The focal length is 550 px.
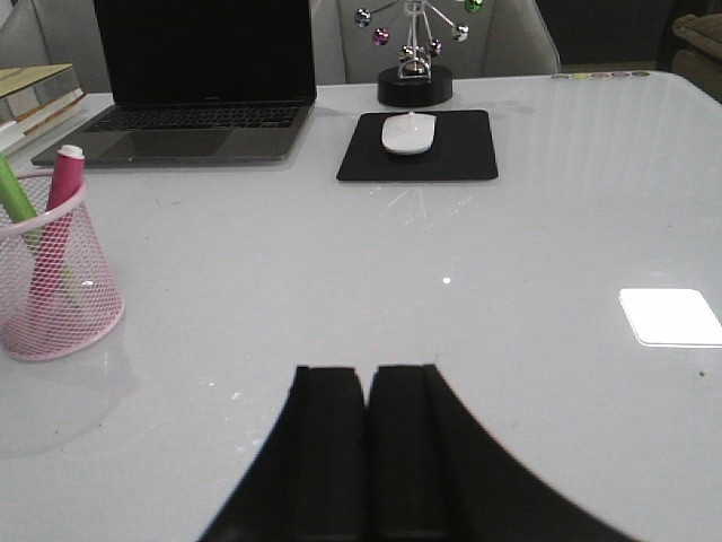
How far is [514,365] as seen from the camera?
0.34 meters

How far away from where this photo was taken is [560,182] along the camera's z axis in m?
0.54

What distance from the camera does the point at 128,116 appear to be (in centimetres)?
76.4

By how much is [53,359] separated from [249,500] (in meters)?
0.35

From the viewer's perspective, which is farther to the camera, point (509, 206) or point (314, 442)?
point (509, 206)

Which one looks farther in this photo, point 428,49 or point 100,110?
point 100,110

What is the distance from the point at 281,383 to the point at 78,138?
529 millimetres

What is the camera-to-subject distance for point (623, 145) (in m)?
0.60

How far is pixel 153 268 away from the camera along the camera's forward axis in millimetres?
458

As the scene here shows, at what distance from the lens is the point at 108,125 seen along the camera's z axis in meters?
0.74

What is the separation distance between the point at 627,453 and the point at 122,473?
26.1 cm

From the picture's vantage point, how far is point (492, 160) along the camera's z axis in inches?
23.15

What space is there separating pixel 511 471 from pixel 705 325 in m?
0.34

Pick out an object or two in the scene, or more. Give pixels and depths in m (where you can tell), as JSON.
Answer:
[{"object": "green marker", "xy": [17, 198]}, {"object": "pink holder", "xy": [51, 282], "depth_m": 0.352}]

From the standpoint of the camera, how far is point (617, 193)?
512mm

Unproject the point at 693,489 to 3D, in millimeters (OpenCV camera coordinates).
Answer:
(159, 109, 265)

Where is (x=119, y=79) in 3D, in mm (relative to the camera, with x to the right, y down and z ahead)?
(-343, -256, 806)

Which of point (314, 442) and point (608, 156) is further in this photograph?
point (608, 156)
